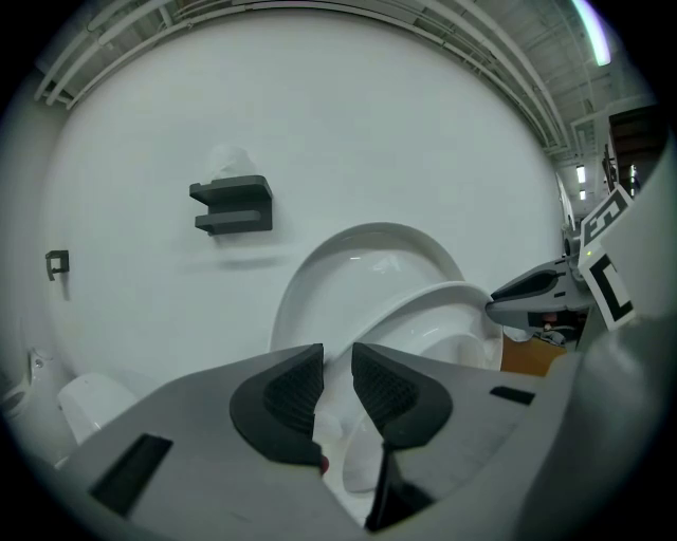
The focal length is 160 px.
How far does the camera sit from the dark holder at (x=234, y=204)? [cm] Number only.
34.1
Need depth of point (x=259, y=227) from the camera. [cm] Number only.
36.2
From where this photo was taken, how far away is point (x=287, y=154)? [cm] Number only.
36.7
